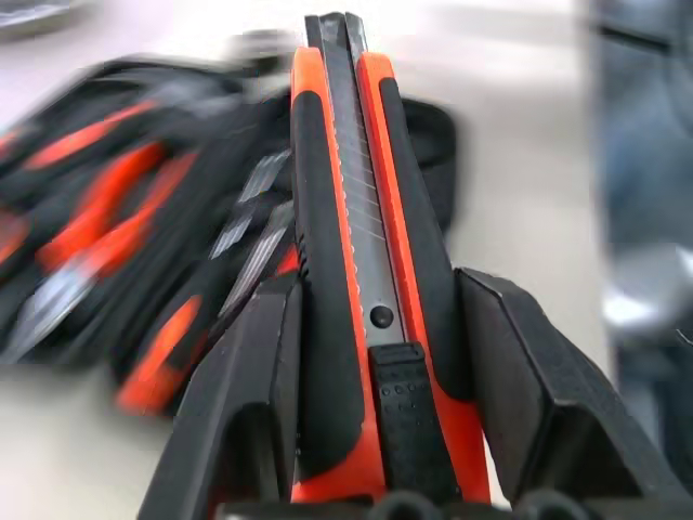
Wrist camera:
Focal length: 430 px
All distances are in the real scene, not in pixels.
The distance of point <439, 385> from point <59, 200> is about 25.9 centimetres.
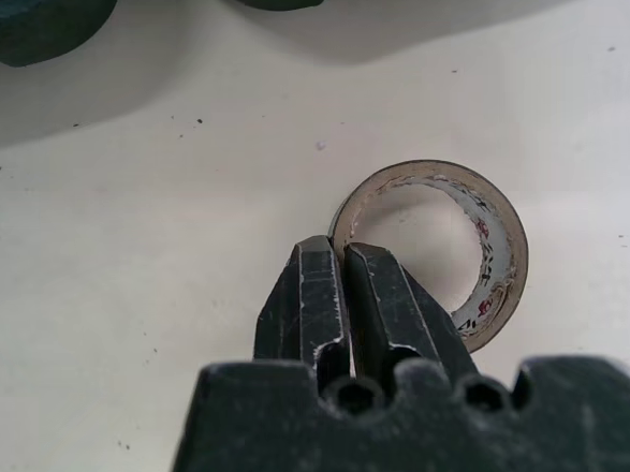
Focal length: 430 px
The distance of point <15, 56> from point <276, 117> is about 6.2 centimetres.
